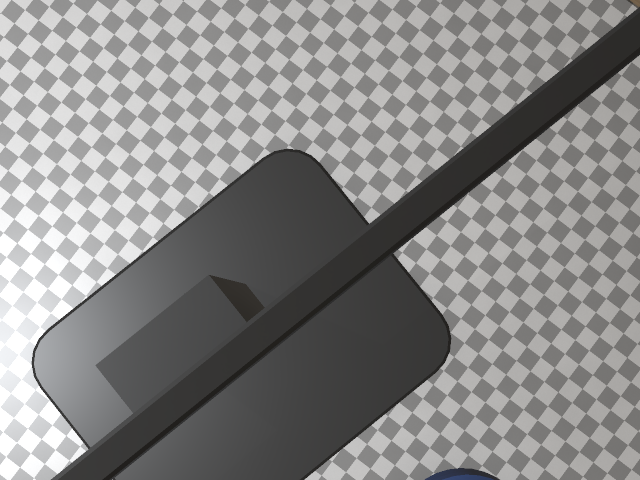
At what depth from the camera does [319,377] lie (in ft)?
2.334

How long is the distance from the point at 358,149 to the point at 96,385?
21.7 centimetres

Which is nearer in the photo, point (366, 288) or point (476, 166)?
point (476, 166)

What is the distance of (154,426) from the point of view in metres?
0.252

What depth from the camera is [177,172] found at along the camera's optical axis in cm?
72.7

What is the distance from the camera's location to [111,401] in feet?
2.327

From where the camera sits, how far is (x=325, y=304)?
0.255m

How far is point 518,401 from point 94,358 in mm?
262

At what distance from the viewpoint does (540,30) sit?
73.4 centimetres

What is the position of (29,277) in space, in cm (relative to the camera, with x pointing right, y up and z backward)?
(-18.0, -2.3, -72.3)

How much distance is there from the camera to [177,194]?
72.6cm

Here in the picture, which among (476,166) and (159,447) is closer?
(476,166)

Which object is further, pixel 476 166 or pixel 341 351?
pixel 341 351

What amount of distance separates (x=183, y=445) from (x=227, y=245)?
0.409 feet

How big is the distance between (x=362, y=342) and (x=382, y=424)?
0.053 meters

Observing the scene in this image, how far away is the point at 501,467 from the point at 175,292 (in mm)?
228

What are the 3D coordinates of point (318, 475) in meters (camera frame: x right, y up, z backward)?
(-0.001, -0.145, -0.718)

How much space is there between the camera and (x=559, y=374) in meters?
0.723

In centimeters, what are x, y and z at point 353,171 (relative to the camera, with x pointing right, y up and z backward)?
(2.1, 4.3, -72.8)

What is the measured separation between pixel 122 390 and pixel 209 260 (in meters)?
0.276

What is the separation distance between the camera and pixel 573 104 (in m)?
0.258
